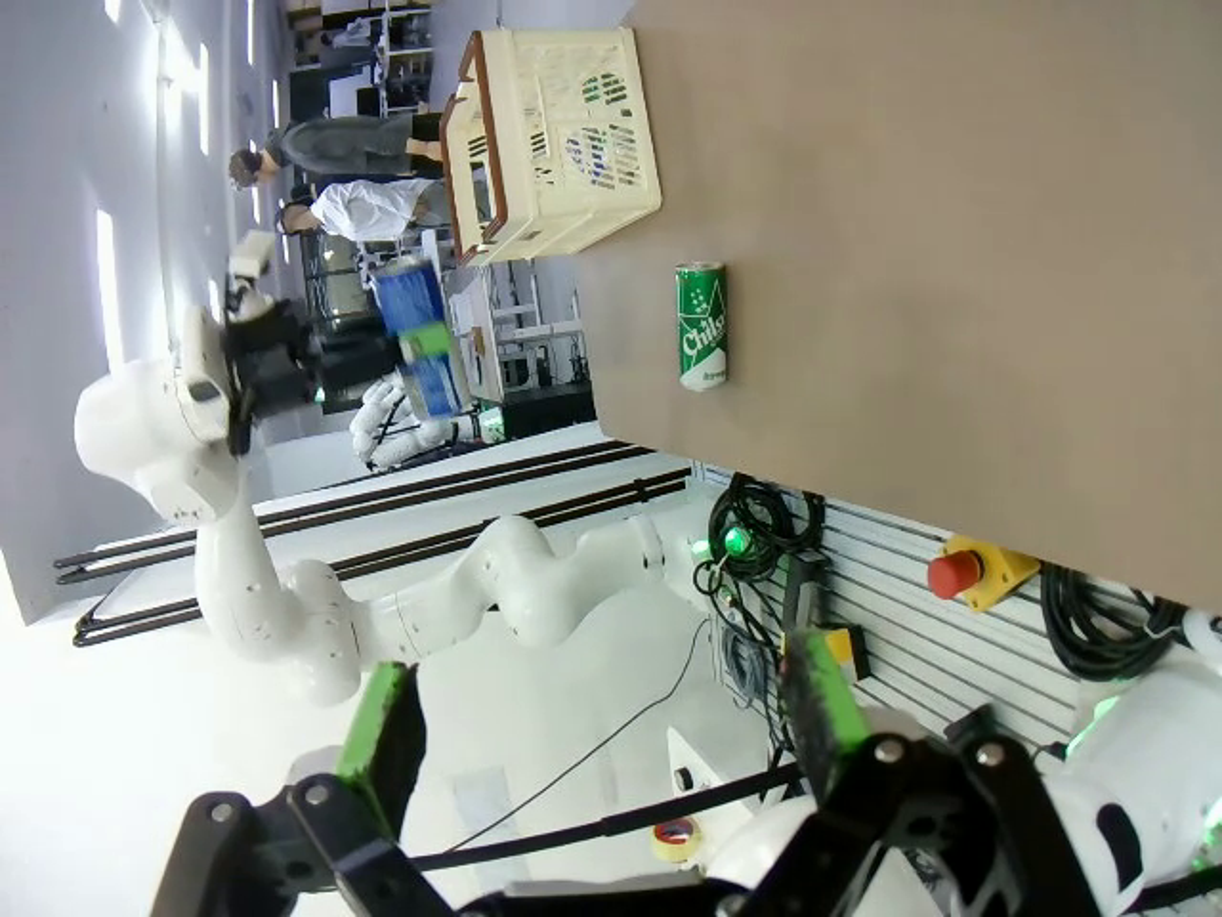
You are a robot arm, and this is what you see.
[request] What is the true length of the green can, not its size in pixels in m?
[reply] 0.134 m
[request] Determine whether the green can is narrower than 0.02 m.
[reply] no
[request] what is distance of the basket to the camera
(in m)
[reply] 0.747 m
